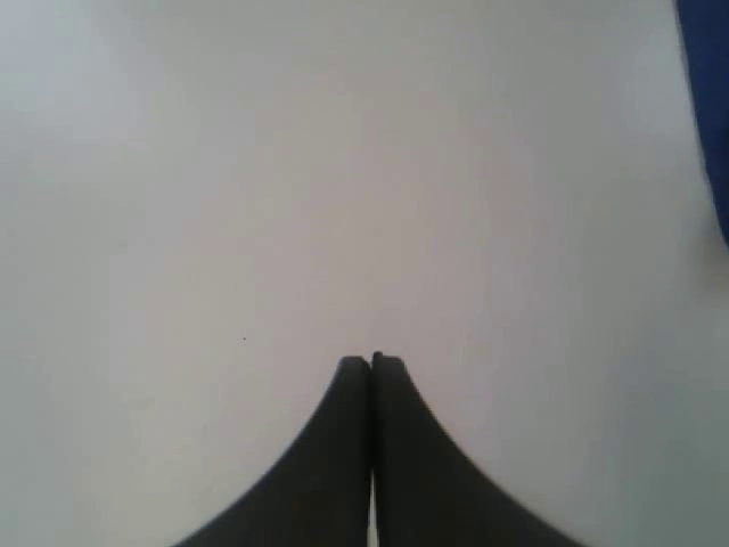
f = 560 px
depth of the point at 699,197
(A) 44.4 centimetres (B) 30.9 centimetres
(B)
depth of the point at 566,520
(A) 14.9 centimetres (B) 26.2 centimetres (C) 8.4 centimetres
(B)
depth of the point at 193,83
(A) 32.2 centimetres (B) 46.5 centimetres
(A)
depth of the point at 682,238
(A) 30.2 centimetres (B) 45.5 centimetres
(A)
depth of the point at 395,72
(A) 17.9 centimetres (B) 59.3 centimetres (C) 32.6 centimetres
(C)
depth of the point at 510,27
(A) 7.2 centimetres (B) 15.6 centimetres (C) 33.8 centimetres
(C)
